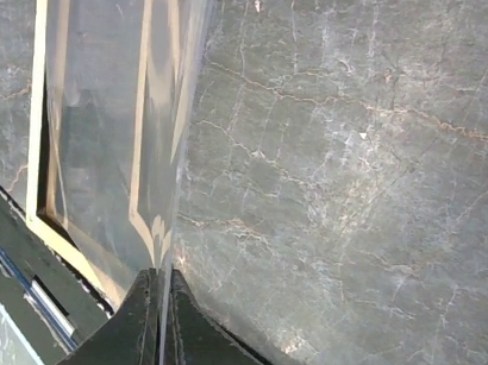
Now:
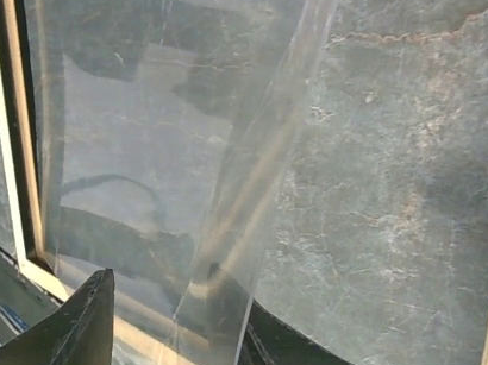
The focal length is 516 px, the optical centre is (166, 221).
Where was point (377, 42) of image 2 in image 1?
[435, 125]
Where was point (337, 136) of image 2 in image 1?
[376, 189]
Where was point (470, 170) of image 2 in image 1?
[483, 251]
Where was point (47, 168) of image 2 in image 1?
[70, 124]
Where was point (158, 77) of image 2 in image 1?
[214, 80]
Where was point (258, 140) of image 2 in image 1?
[301, 169]
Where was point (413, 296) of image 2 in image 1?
[406, 333]
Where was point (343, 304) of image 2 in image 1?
[342, 323]
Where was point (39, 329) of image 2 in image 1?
on the gripper
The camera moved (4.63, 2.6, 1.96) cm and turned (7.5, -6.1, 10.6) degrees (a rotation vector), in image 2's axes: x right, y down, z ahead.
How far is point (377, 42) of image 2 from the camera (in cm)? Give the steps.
In image 1: (435, 125)
Lens distortion: small
Without the rotation = (435, 125) rotated by (-7.5, 6.1, -10.6) degrees = (484, 135)
Disparity in x = 484 - 377 = 107 px
Pixels from centre = 484 - 166 = 318 px
Depth = (focal length * move right - pixels from centre * move ahead) / disparity = (516 * 4.63 - 318 * 1.96) / 107 = (2389.08 - 623.28) / 107 = 1765.8 / 107 = 16.5 cm
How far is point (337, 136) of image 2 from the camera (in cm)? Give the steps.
In image 1: (376, 189)
Lens distortion: small
Without the rotation = (376, 189) rotated by (-7.5, 6.1, -10.6) degrees = (438, 211)
Disparity in x = 438 - 337 = 101 px
Pixels from centre = 438 - 166 = 272 px
Depth = (focal length * move right - pixels from centre * move ahead) / disparity = (516 * 4.63 - 272 * 1.96) / 101 = (2389.08 - 533.12) / 101 = 1855.96 / 101 = 18.4 cm
